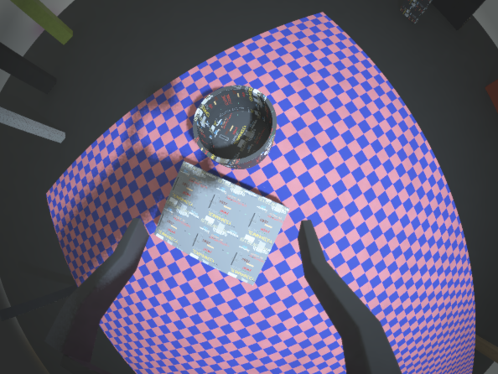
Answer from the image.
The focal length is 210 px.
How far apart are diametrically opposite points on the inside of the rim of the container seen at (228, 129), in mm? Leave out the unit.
87
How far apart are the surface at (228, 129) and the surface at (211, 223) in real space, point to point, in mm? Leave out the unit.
132
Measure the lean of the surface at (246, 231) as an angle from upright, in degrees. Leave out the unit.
90
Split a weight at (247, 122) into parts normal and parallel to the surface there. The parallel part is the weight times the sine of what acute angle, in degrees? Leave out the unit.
0
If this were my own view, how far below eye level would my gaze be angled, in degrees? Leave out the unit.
84
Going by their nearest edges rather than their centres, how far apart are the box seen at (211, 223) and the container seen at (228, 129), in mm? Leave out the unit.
15
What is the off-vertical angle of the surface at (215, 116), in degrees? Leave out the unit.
4
